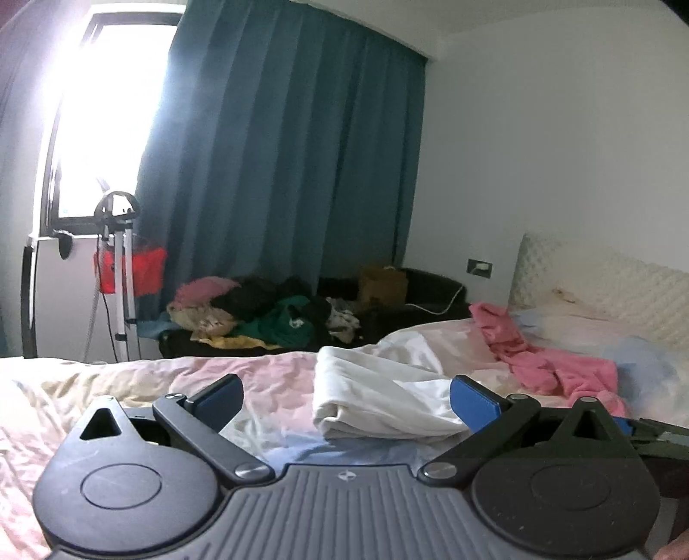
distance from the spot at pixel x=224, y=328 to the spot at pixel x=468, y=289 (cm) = 141
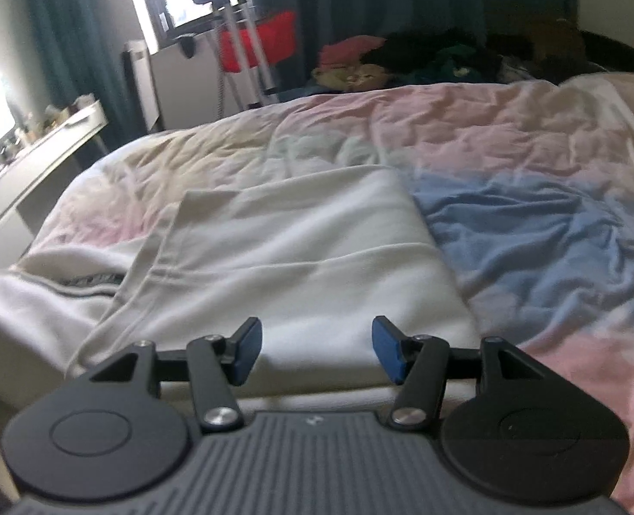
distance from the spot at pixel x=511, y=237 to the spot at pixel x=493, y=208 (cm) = 4
